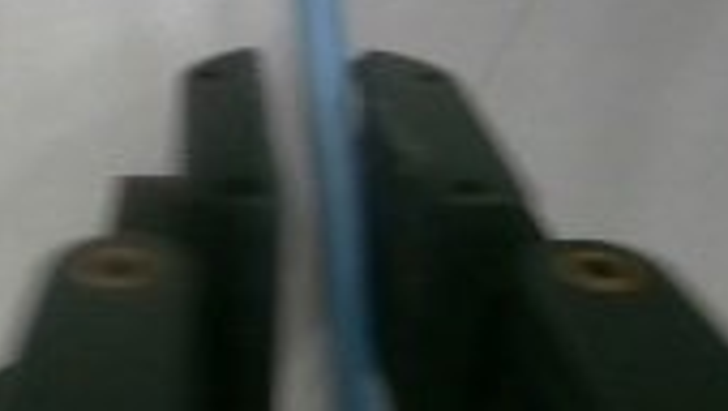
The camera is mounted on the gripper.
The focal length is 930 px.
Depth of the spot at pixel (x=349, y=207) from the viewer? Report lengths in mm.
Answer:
103 millimetres
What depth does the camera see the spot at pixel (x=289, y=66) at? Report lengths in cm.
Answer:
11.7 centimetres
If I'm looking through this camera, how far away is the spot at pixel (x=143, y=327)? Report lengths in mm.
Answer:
69 millimetres
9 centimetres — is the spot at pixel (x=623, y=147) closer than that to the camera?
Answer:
no
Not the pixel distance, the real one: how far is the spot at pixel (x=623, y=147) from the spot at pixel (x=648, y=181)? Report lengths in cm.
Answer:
0.6 centimetres
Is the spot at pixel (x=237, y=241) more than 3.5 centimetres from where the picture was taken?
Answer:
yes
